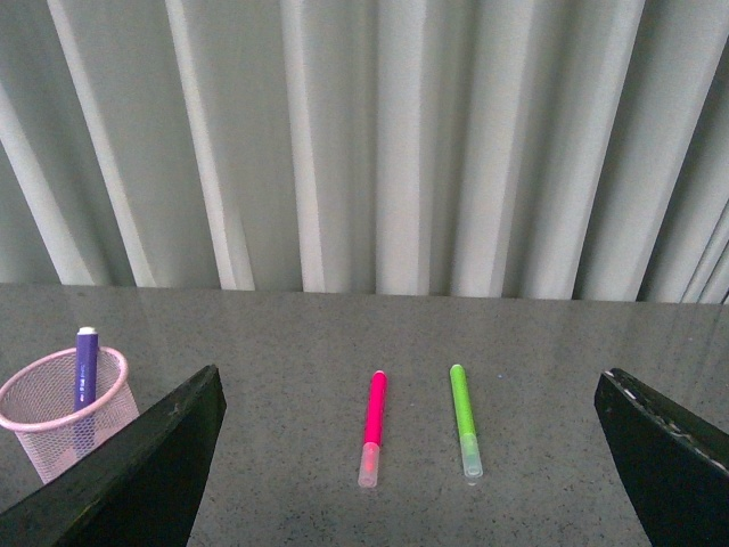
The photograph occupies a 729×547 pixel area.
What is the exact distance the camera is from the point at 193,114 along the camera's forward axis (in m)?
0.524

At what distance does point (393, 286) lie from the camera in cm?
66.1

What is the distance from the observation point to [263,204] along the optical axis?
630mm

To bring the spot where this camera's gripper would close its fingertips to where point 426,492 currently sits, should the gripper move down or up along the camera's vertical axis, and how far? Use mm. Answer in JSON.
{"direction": "down", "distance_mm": 154}

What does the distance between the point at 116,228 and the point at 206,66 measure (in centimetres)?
30.8

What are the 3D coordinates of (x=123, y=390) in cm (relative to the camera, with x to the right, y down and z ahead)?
(-18.7, 8.6, 34.9)

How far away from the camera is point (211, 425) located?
93mm

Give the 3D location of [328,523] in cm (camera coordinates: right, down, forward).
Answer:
(-2.8, 19.0, 35.1)

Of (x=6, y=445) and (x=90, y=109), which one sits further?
(x=90, y=109)

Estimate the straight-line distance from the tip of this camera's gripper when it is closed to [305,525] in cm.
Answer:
30.5

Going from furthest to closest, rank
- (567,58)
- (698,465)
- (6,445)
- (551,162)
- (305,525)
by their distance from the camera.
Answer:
(551,162) > (567,58) > (6,445) > (305,525) > (698,465)

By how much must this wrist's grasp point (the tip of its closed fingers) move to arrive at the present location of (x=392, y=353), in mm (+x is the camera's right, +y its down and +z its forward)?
(24, 65, 435)

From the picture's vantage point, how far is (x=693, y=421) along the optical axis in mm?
78

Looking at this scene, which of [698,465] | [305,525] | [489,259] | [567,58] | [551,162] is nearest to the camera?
[698,465]

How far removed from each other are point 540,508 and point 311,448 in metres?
0.199

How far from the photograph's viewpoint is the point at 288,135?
1.927 feet

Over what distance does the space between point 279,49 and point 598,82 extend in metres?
0.362

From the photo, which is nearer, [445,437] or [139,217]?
[445,437]

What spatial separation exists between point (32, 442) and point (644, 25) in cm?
67.8

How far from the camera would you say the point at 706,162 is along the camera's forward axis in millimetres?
533

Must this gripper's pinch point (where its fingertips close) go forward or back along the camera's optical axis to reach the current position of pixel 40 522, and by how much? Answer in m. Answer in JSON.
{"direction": "back", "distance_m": 0.042}

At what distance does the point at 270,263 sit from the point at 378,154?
0.232 metres

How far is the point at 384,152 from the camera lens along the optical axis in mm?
566

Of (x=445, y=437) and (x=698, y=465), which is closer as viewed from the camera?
(x=698, y=465)

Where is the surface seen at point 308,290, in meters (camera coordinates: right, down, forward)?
(-0.085, 0.016, 0.675)

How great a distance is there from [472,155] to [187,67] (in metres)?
0.345

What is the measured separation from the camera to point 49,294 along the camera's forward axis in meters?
0.666
